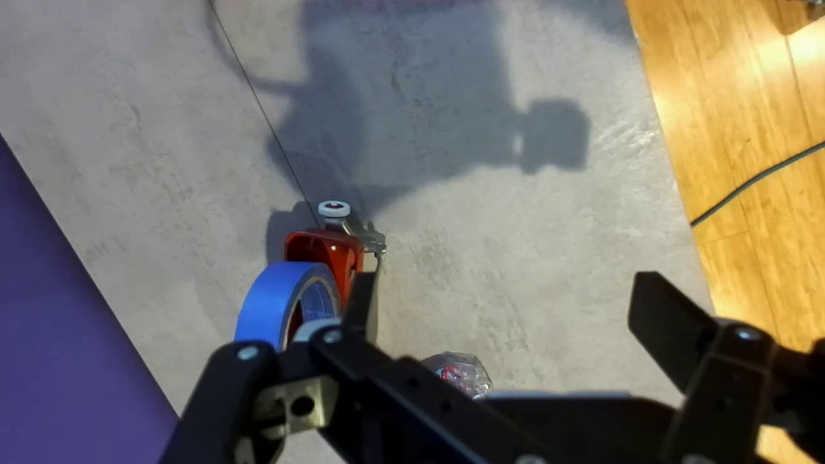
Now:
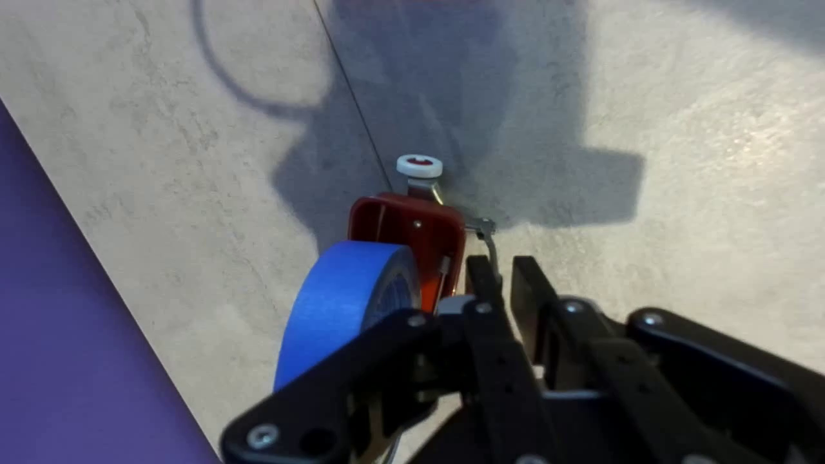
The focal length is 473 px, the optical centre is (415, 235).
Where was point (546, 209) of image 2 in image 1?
[422, 235]
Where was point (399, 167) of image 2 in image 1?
[320, 210]
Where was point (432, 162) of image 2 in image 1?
[342, 206]
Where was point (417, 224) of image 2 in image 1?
[333, 248]
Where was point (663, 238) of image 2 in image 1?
[496, 251]
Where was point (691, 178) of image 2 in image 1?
[507, 211]
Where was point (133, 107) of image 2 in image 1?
[127, 171]
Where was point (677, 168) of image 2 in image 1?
[497, 205]
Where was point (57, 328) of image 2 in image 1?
[67, 342]
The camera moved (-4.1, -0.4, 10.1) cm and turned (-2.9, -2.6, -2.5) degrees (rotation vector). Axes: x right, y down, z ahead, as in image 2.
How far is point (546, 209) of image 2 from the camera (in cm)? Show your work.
Match in image 1: (422, 235)
Lens distortion: small
Corrected for the turn = (422, 235) rotated by (2.9, 2.6, 2.5) degrees = (444, 212)
Parallax in x = 444 - 546 = -102 px
Pixels from centre = 444 - 415 = 29 px
Depth = (focal length × move right - pixels from centre × move ahead) / parallax = (473 × (-4.1) - 29 × 10.1) / (-102) = (-1939.3 - 292.9) / (-102) = -2232.2 / (-102) = 21.9 cm
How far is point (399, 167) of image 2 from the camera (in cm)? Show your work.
Match in image 1: (320, 210)
Lens distortion: small
Corrected for the turn = (320, 210) rotated by (2.9, 2.6, 2.5) degrees = (343, 183)
Parallax in x = 343 - 399 = -56 px
Pixels from centre = 343 - 415 = -72 px
Depth = (focal length × move right - pixels from centre × move ahead) / parallax = (473 × (-4.1) - (-72) × 10.1) / (-56) = (-1939.3 - (-727.2)) / (-56) = -1212.1 / (-56) = 21.6 cm
